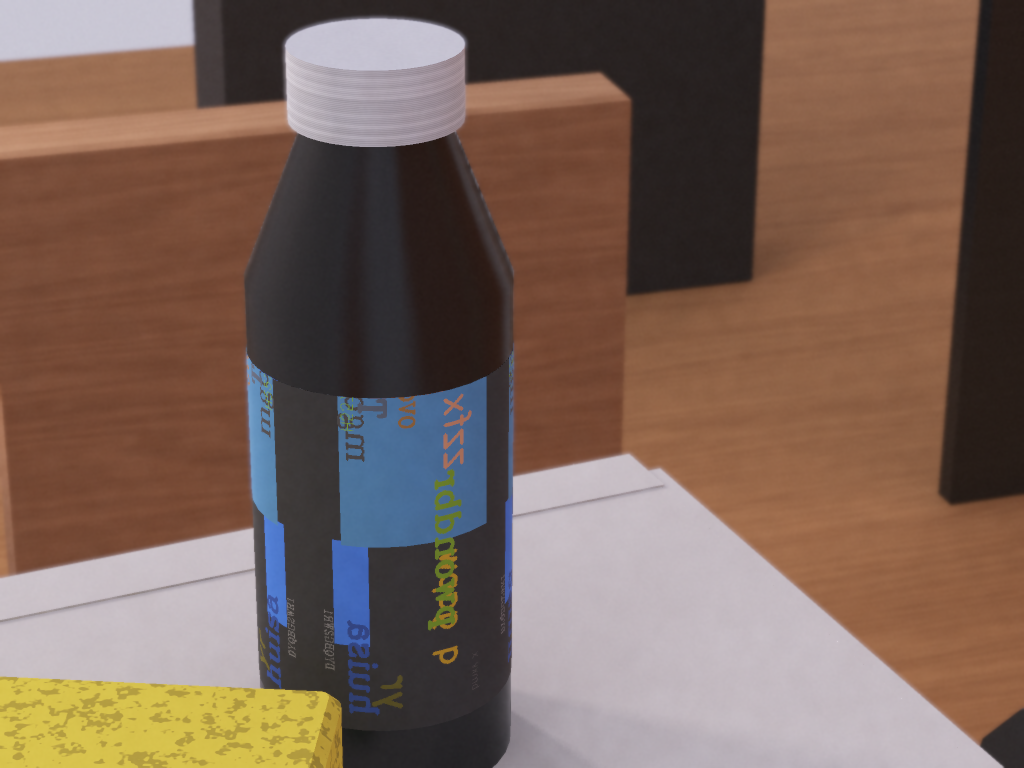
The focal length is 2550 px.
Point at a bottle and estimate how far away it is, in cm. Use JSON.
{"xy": [384, 405], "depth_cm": 42.7}
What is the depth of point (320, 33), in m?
0.430
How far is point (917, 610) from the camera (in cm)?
299.1
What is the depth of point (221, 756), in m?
0.407
